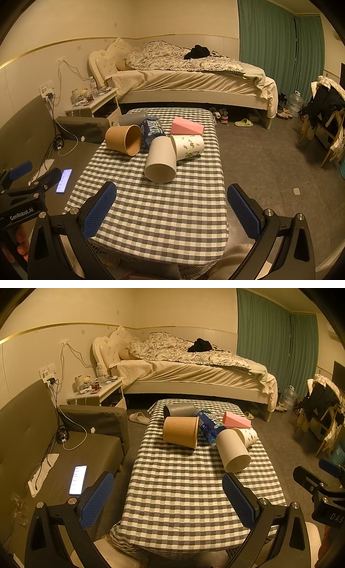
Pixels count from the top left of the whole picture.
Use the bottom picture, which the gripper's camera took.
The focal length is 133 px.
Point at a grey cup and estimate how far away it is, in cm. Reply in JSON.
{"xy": [179, 409], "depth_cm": 41.0}
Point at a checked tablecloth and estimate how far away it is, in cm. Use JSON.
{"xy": [183, 495], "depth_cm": 26.1}
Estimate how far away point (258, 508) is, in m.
0.05
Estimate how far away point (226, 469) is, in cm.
28.4
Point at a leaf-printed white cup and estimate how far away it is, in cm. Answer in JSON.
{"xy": [248, 437], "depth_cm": 31.6}
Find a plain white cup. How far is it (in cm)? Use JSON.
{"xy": [233, 453], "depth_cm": 26.8}
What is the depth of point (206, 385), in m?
1.23
